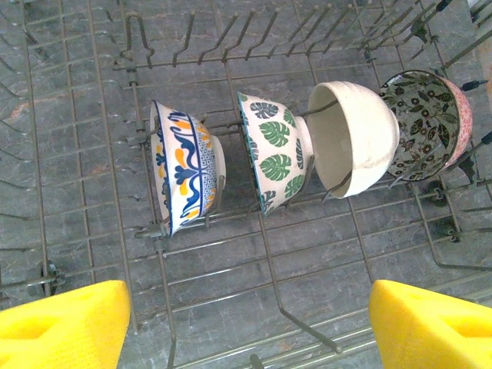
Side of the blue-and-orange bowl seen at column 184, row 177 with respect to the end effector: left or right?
left
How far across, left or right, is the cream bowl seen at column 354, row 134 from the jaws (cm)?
right 8.6 centimetres
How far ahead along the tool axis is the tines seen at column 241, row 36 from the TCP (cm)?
29.7 centimetres
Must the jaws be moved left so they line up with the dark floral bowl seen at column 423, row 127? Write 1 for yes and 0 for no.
0
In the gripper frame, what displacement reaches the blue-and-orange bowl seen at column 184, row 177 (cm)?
left 4.9 centimetres, then down 2.4 centimetres, then forward 13.8 centimetres
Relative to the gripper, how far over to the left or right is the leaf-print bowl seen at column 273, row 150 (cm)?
right 1.9 centimetres
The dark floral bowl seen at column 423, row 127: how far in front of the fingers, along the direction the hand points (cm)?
27.8 centimetres
